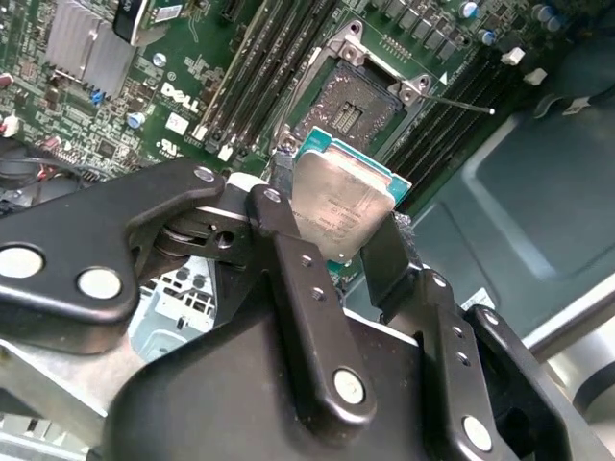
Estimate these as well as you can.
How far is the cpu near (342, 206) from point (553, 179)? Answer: About 0.134 m apart.
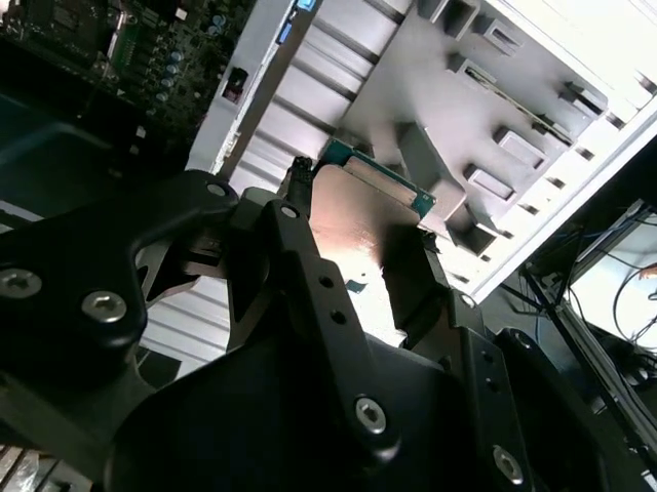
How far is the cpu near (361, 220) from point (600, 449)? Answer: About 0.092 m apart.
